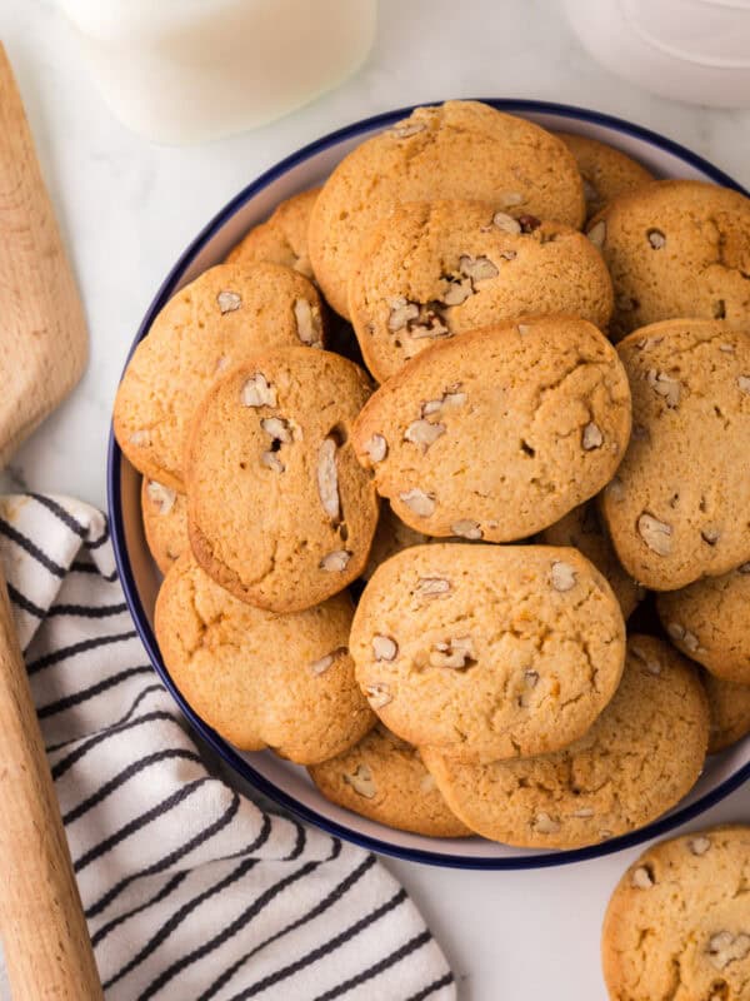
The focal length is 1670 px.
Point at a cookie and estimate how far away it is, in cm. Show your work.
Pixel: (594, 763)
Opposite edges: (471, 828), (706, 703)
Span in the image = √((706 − 471)² + (828 − 703)²) = 266 px
Actual span ≈ 6.6 cm
Distance from the camera = focal length × actual span / span in the image = 1670 × 6.6 / 266 = 41.4 cm
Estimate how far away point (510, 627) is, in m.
0.381
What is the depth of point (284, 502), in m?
0.396
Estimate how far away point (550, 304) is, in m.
0.385
